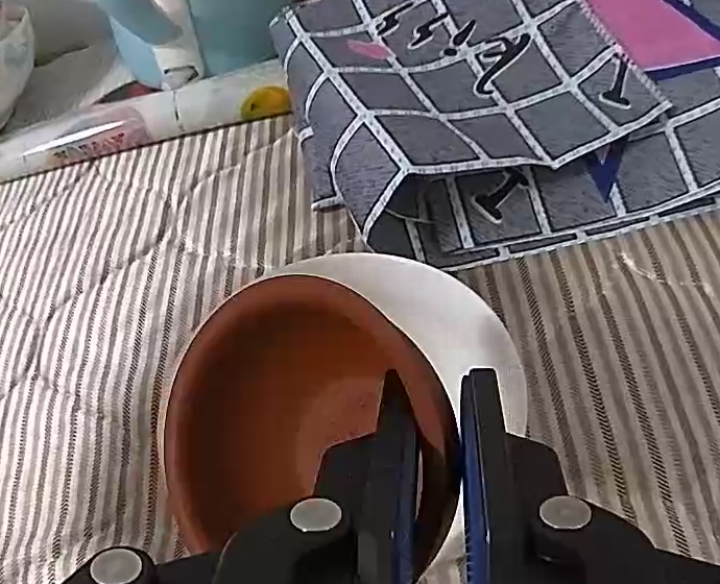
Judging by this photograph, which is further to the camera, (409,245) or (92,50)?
(92,50)

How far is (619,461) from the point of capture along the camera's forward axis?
22.7cm

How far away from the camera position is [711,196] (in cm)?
29.1

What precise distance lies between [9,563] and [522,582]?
0.883 feet

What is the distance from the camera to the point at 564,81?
1.018 ft

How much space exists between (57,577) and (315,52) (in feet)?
0.92

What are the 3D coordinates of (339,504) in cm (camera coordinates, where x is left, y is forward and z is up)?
(0.3, 8.4, -2.9)

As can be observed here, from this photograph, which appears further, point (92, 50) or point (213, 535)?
point (92, 50)

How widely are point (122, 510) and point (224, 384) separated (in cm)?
16.3

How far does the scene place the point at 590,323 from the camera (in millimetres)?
268

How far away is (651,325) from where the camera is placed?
26.0 centimetres

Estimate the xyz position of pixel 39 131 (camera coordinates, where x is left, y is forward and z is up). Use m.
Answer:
(0.232, 0.408, 0.107)

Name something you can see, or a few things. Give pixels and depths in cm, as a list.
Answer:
- checked cloth [532,78]: 31.3 cm

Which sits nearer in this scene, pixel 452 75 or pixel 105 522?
pixel 105 522

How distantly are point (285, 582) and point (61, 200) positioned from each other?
1.278 feet

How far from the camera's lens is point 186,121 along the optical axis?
38.9 cm

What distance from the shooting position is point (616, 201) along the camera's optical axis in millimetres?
295

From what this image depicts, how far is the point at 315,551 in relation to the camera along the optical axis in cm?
7.5
